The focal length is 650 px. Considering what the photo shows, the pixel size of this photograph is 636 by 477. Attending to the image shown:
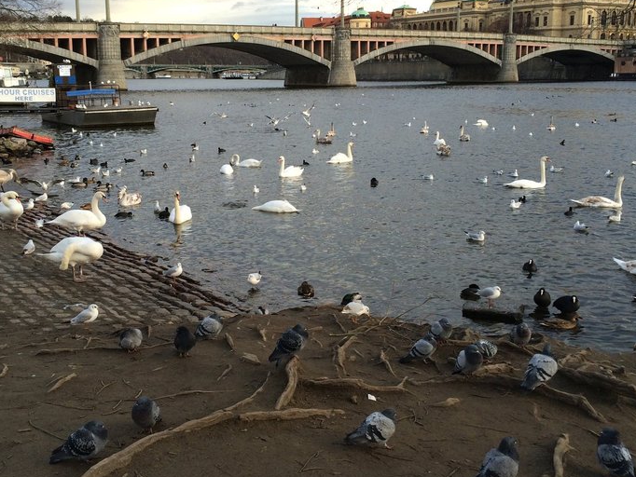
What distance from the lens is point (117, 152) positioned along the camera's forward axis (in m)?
30.6

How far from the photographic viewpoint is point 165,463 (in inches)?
185

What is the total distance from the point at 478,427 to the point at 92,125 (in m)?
38.6

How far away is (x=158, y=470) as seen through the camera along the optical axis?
4.61 meters

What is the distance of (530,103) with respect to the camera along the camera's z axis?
59371 millimetres

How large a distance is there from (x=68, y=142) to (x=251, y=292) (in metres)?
27.0

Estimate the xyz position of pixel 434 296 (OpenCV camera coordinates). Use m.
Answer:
(2.00, 1.00, 11.41)

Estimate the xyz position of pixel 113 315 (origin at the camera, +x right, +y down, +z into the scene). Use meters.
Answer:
(-2.93, 1.10, 9.12)

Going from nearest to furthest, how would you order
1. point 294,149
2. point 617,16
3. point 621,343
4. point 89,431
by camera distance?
1. point 89,431
2. point 617,16
3. point 621,343
4. point 294,149

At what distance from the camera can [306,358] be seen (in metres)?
7.17

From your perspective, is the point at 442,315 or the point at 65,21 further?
the point at 65,21

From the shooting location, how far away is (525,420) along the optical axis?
6018mm

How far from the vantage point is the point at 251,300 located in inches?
431

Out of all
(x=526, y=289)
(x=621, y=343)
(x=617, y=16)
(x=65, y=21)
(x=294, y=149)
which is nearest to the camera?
(x=617, y=16)

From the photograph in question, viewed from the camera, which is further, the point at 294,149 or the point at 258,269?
the point at 294,149

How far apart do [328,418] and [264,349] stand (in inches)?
73.3

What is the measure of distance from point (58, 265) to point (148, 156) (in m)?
18.7

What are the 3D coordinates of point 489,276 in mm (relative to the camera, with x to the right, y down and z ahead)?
(3216, 702, 12486)

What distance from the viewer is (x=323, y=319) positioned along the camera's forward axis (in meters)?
9.08

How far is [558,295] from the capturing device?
11525mm

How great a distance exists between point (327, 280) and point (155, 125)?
3445 cm

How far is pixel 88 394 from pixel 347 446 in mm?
2474

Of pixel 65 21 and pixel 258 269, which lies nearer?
pixel 258 269
